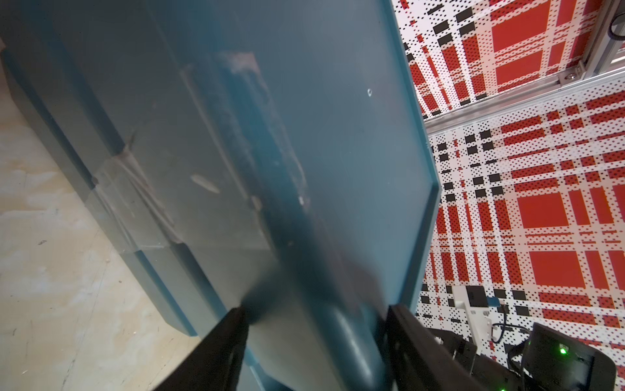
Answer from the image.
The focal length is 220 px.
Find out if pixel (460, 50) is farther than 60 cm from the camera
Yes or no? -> No
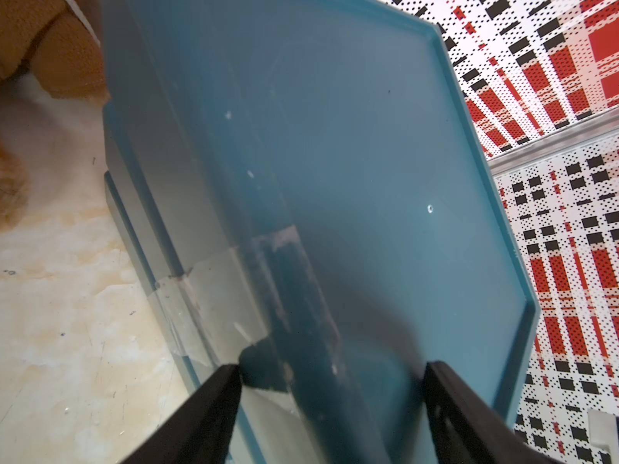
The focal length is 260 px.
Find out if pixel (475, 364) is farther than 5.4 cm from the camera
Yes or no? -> Yes
